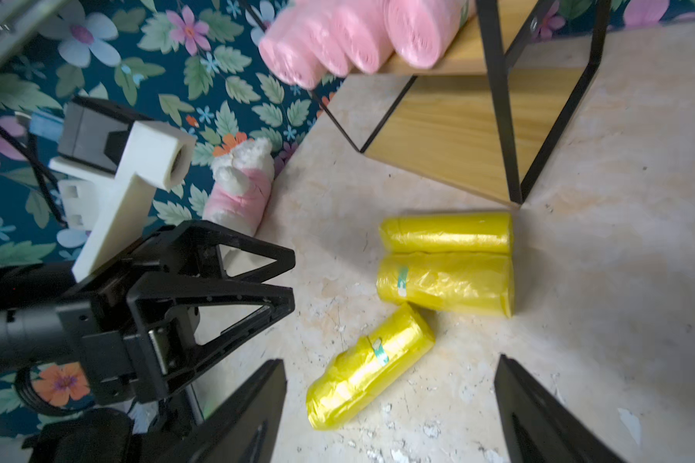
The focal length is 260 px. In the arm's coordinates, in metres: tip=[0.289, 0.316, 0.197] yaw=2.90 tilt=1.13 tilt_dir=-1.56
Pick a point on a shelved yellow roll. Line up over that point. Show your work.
Shelved yellow roll: at (480, 232)
Spot straight below the gripper: (484, 400)
Error right in the picture ≈ 0.032 m
Error up in the picture ≈ 0.129 m
Picture right, in the arm's axes = (cos(yaw), sin(yaw)) = (cos(2.90), sin(2.90)) = (-0.971, 0.239)
Picture up, in the arm's axes = (-sin(yaw), cos(yaw)) = (-0.239, -0.971)
Move = error right × picture right + error up × picture up = 0.032 × (-0.971, 0.239) + 0.129 × (-0.239, -0.971) = (-0.062, -0.118) m
Target = tip + move = (0.289, 0.316) + (-0.062, -0.118) = (0.227, 0.198) m
Distance to move = √((-0.062)² + (-0.118)²) = 0.133 m
Lined up before moving (within 0.02 m)? 0.133 ≥ 0.02, so no
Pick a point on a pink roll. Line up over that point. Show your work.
Pink roll: at (423, 23)
Spot straight below the gripper: (484, 400)
Error right in the picture ≈ 0.040 m, ignoring height (the point only appears left of the landing spot because of the viewpoint)
Error up in the picture ≈ 0.181 m
Picture right, in the arm's axes = (cos(yaw), sin(yaw)) = (cos(2.90), sin(2.90)) = (-0.971, 0.239)
Picture up, in the arm's axes = (-sin(yaw), cos(yaw)) = (-0.239, -0.971)
Move = error right × picture right + error up × picture up = 0.040 × (-0.971, 0.239) + 0.181 × (-0.239, -0.971) = (-0.082, -0.166) m
Target = tip + move = (0.289, 0.316) + (-0.082, -0.166) = (0.207, 0.150) m
Distance to move = √((-0.082)² + (-0.166)²) = 0.185 m
Lined up before moving (within 0.02 m)? 0.185 ≥ 0.02, so no
